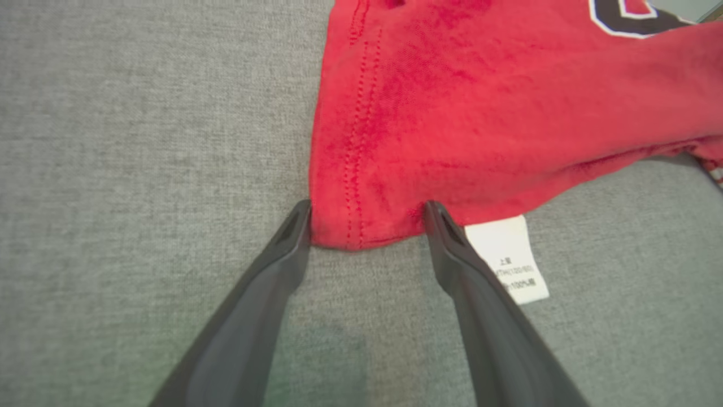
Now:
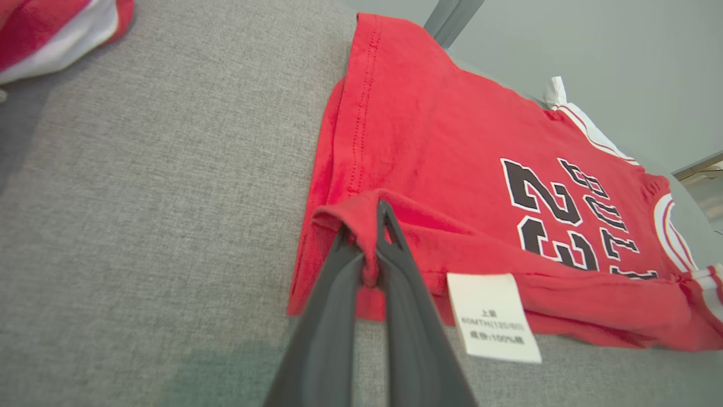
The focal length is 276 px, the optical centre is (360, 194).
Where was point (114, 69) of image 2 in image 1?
out of view
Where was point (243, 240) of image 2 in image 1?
[86, 37]
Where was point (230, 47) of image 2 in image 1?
out of view
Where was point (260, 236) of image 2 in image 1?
[106, 33]
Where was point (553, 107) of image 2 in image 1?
out of view
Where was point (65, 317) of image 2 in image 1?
out of view
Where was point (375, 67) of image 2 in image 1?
out of view
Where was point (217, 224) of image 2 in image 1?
[57, 28]
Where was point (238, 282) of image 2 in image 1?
[80, 71]
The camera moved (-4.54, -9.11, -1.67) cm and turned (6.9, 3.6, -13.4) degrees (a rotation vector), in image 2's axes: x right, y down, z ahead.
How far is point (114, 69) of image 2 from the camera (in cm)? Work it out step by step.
Match in image 1: out of view, so can't triangulate
Depth by eye ≈ 13.0 cm
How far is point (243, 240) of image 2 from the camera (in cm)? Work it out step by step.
Match in image 1: (86, 37)
Lens distortion: too large to triangulate
Depth by eye ≈ 11.7 cm
